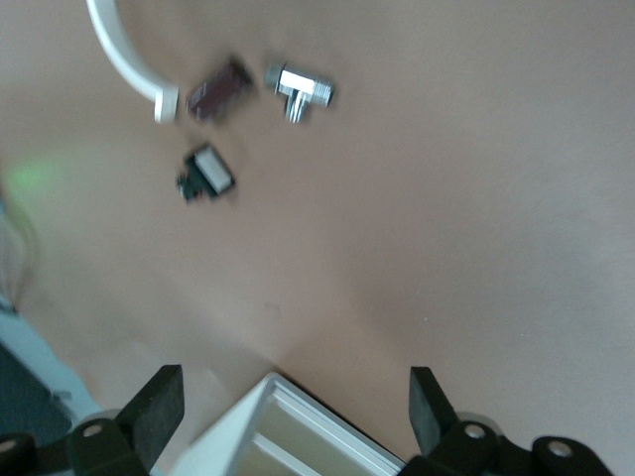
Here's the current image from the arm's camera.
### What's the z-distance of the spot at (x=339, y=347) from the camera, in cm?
47.7 centimeters

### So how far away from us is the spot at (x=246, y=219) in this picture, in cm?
42.5 centimeters

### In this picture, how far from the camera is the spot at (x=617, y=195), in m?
0.303 meters

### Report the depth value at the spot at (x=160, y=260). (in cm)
49.8 centimeters

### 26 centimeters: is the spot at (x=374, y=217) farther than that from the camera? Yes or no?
yes

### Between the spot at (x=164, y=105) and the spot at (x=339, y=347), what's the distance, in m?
0.333 meters

